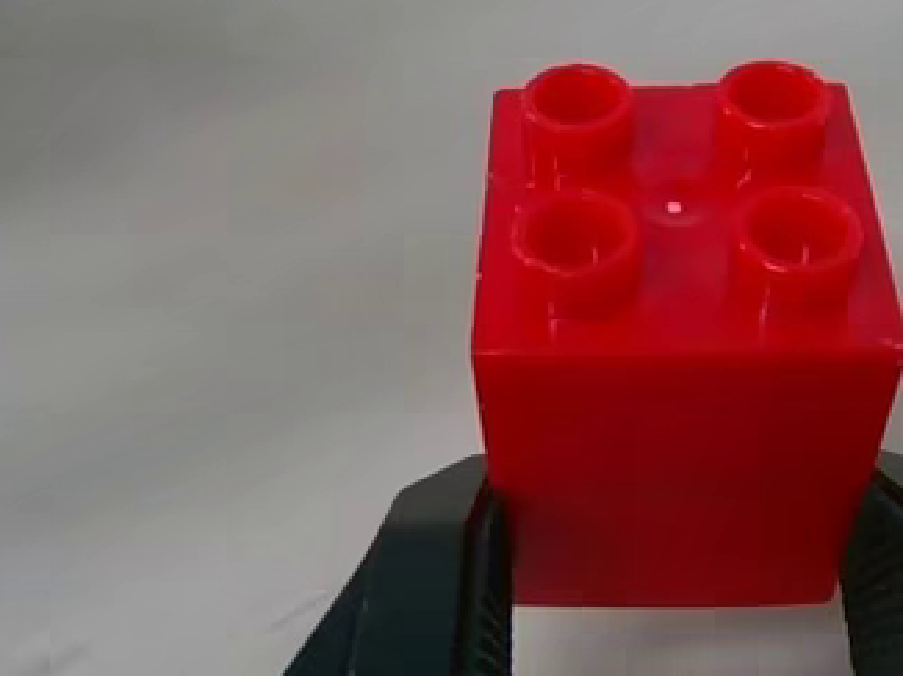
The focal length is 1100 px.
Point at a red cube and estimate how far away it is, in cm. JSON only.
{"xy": [688, 361], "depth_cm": 7.7}
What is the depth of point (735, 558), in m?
0.092
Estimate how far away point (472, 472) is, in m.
0.092
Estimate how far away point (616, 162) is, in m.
0.087
